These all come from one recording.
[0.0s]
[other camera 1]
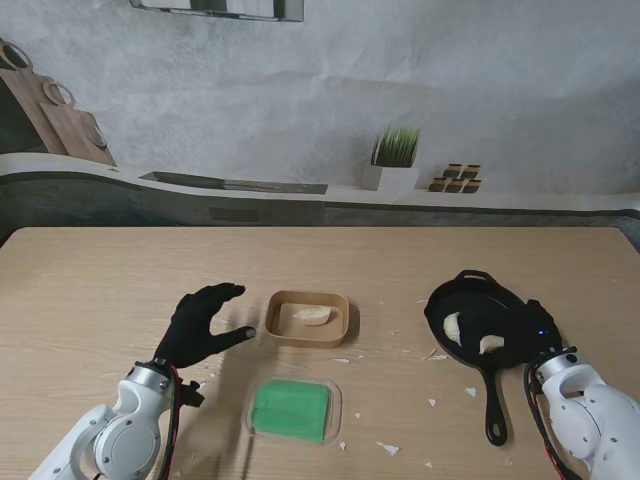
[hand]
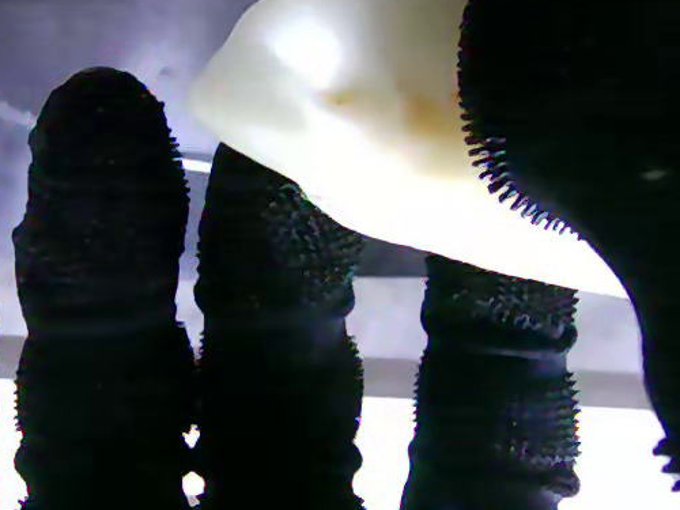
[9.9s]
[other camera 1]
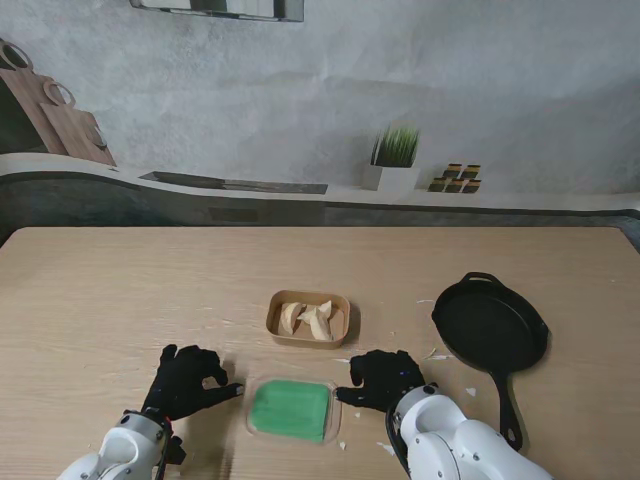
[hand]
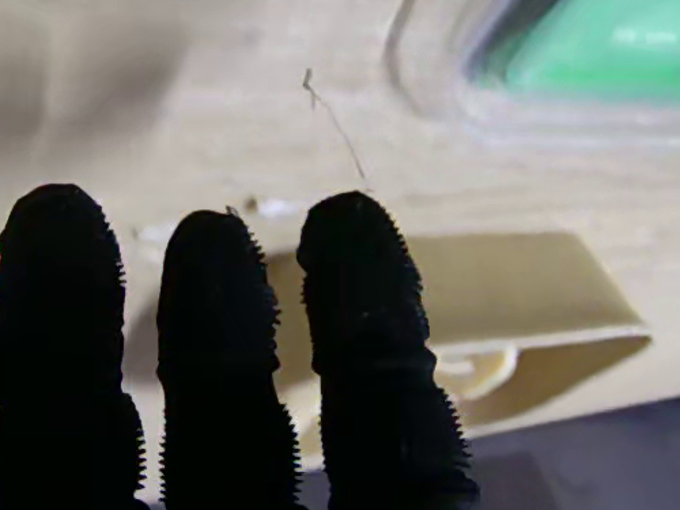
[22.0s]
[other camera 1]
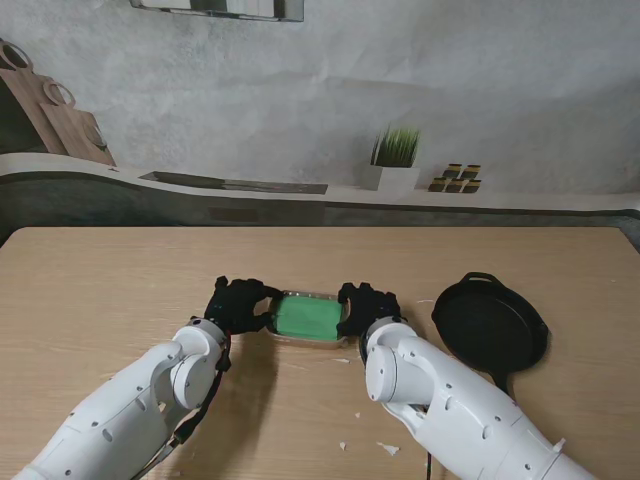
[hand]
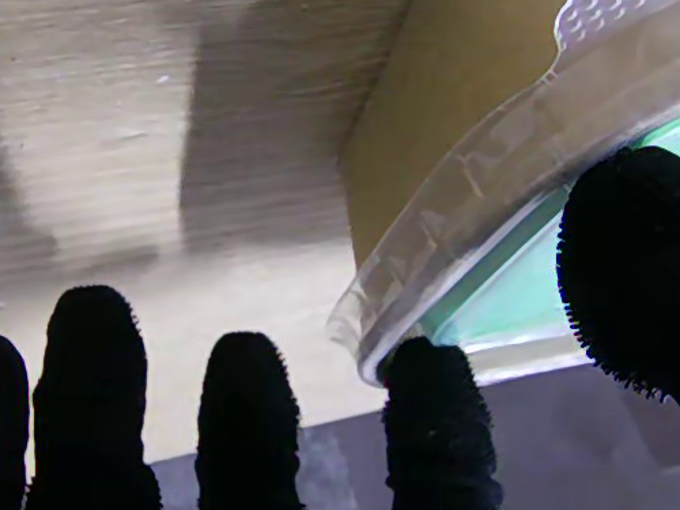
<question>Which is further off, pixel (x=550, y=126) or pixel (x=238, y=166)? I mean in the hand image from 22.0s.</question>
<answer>Farther: pixel (x=238, y=166)</answer>
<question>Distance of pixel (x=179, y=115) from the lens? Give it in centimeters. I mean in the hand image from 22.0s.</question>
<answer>That's 12.8 cm.</answer>
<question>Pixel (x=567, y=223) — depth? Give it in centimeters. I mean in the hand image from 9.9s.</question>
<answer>The depth is 28.6 cm.</answer>
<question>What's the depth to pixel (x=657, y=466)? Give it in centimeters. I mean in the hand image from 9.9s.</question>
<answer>The depth is 66.8 cm.</answer>
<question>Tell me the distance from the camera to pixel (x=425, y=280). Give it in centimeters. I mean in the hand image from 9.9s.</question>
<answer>24.9 cm.</answer>
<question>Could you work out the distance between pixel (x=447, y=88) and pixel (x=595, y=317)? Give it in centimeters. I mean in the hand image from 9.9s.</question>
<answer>Around 12.3 cm.</answer>
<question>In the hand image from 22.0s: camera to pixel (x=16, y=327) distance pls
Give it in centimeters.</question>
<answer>About 18.8 cm from the camera.</answer>
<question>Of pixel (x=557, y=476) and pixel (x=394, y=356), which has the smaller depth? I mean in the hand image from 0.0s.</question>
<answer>Going with pixel (x=557, y=476).</answer>
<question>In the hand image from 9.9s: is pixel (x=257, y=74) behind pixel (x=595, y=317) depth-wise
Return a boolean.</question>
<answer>False</answer>
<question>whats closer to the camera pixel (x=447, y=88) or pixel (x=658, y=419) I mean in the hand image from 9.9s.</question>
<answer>Looks like pixel (x=447, y=88).</answer>
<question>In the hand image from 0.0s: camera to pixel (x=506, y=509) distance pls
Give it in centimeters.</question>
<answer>Around 10.4 cm.</answer>
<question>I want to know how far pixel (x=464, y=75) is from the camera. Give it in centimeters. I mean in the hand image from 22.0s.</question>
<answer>Around 10.2 cm.</answer>
